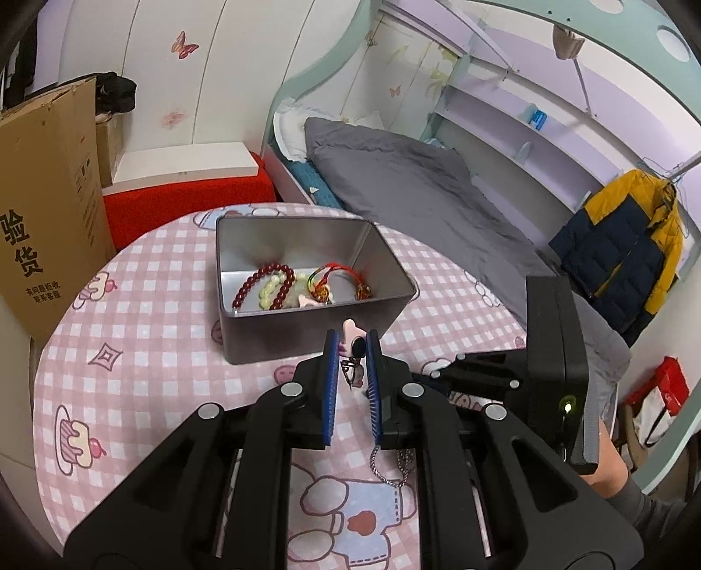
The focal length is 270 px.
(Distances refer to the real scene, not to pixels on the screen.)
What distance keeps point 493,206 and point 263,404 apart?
1.554 metres

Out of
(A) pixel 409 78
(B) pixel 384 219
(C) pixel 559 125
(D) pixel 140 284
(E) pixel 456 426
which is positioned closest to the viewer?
(E) pixel 456 426

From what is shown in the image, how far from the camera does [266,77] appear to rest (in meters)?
0.984

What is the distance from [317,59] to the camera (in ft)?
3.368

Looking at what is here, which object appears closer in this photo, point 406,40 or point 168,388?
point 168,388

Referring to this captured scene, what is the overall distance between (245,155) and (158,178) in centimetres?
41.7

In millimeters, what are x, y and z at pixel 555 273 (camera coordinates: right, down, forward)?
(994, 17, 1060)

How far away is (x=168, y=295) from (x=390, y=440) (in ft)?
0.701

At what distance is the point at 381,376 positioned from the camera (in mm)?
89

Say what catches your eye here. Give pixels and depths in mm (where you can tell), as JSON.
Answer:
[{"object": "small pink charm", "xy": [349, 340]}, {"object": "metal tin", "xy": [306, 333], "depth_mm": 180}, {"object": "red cord bracelet", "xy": [337, 273]}]

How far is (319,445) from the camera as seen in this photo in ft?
0.220

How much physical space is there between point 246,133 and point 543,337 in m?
1.421

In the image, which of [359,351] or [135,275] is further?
[135,275]

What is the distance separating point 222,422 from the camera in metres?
0.061

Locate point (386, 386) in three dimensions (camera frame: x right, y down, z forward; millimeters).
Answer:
(11, 39, 84)

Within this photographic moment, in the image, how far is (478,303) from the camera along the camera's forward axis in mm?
340

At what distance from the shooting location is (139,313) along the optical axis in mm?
170

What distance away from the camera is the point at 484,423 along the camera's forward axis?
6.2 centimetres
